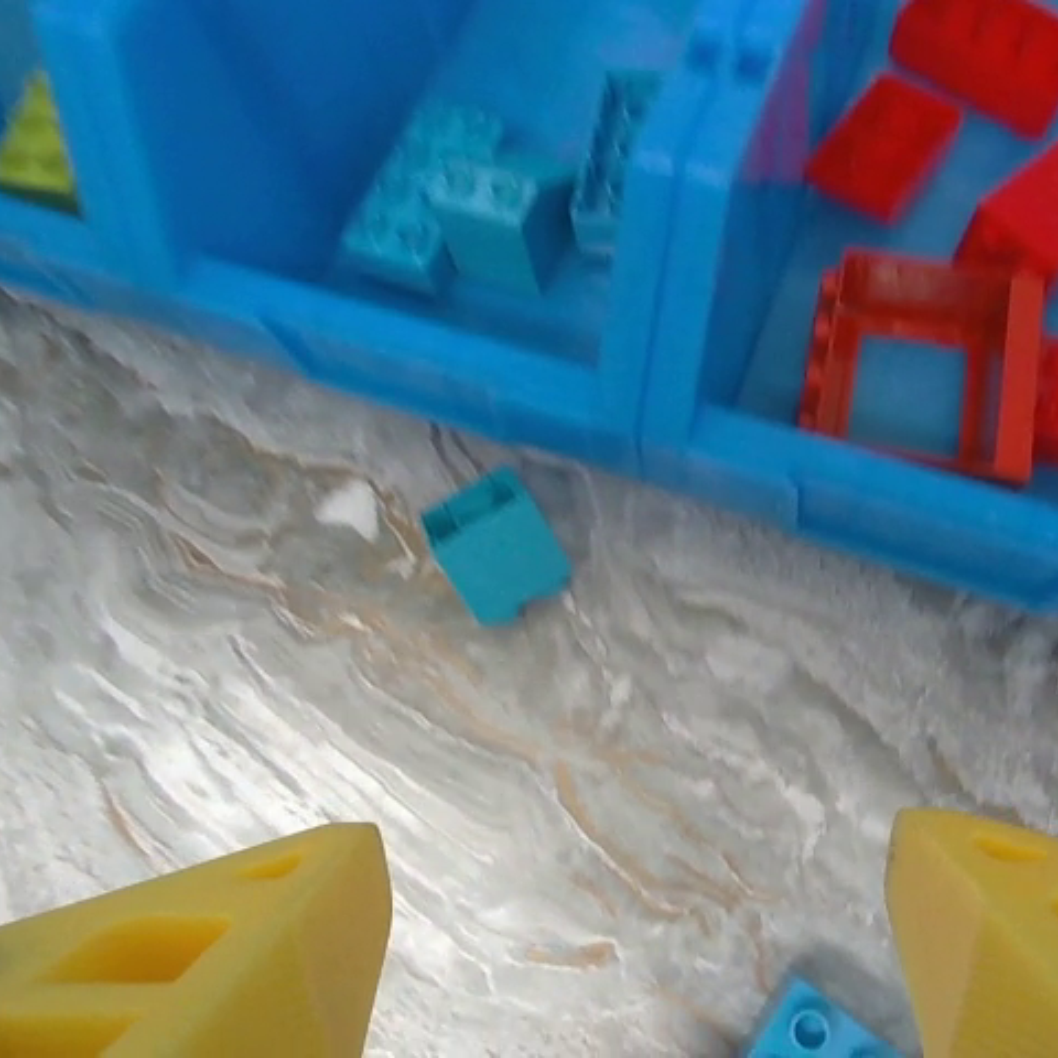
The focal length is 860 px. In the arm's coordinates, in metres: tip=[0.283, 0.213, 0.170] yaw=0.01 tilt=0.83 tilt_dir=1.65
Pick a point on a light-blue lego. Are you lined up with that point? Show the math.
Light-blue lego: pixel (499, 552)
Going straight down, the gripper lands at: (685, 871)
Error right in the picture: about -0.047 m
Error up in the picture: about 0.084 m
Picture right, in the arm's axes = (cos(yaw), sin(yaw)) = (cos(0.01), sin(0.01)) = (1.000, 0.010)
Picture up, in the arm's axes = (-sin(yaw), cos(yaw)) = (-0.010, 1.000)
Move = error right * picture right + error up * picture up = -0.047 * (1.000, 0.010) + 0.084 * (-0.010, 1.000) = (-0.048, 0.084) m
Target = tip + move = (0.283, 0.213) + (-0.048, 0.084) = (0.235, 0.297) m
Length of the move = sqrt((-0.048)^2 + 0.084^2) = 0.097 m
Lined up (within 0.02 m)? 0.097 >= 0.02, so no
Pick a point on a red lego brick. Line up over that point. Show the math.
Red lego brick: pixel (884, 144)
Going straight down, the gripper lands at: (685, 871)
Error right in the picture: about 0.076 m
Error up in the picture: about 0.217 m
Picture right, in the arm's axes = (cos(yaw), sin(yaw)) = (cos(0.01), sin(0.01)) = (1.000, 0.010)
Picture up, in the arm's axes = (-sin(yaw), cos(yaw)) = (-0.010, 1.000)
Move = error right * picture right + error up * picture up = 0.076 * (1.000, 0.010) + 0.217 * (-0.010, 1.000) = (0.074, 0.218) m
Target = tip + move = (0.283, 0.213) + (0.074, 0.218) = (0.357, 0.431) m
Length of the move = sqrt(0.074^2 + 0.218^2) = 0.230 m
Lined up to begin with (within 0.02 m)? 0.230 >= 0.02, so no
